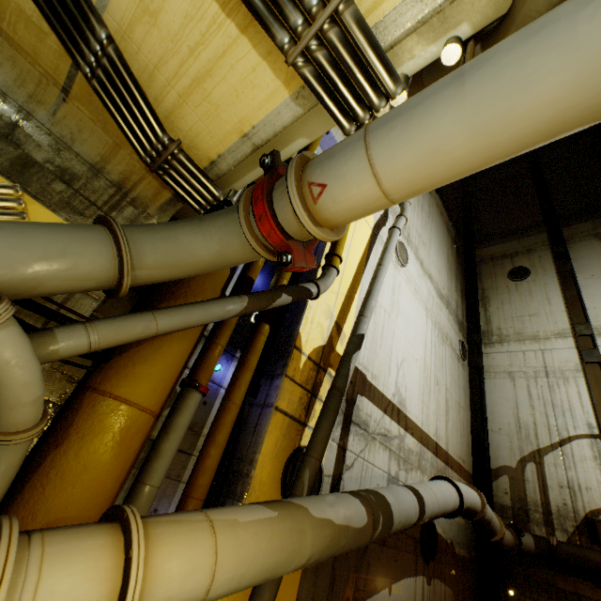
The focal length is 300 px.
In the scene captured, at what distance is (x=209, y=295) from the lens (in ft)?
10.8

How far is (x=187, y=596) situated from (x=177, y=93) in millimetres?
3224

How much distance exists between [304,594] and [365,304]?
4226 millimetres

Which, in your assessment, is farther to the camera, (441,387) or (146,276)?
(441,387)

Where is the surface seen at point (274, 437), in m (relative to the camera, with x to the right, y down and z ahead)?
(-0.34, 1.79, 3.94)

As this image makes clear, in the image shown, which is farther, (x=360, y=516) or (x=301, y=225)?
(x=360, y=516)

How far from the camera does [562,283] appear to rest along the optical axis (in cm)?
1176

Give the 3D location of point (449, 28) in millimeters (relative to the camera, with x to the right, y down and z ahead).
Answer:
(795, -1452, 1605)

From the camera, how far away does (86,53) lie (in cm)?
201

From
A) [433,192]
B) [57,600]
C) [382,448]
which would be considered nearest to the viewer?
[57,600]

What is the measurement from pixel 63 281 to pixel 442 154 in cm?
241

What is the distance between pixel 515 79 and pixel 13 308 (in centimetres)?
267

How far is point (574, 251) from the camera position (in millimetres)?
12414

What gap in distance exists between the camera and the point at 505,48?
1.27m

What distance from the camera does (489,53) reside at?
132 cm

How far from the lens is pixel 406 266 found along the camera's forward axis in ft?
28.7

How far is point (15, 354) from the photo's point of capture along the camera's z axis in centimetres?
166

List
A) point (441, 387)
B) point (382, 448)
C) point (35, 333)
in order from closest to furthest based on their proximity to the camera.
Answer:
1. point (35, 333)
2. point (382, 448)
3. point (441, 387)

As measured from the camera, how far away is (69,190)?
2.69 m

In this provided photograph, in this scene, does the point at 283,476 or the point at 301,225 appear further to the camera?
the point at 283,476

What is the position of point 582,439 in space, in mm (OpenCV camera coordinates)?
(8444, 4145, 8992)

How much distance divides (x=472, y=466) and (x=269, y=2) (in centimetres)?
1255

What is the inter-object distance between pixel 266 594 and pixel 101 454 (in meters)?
2.21
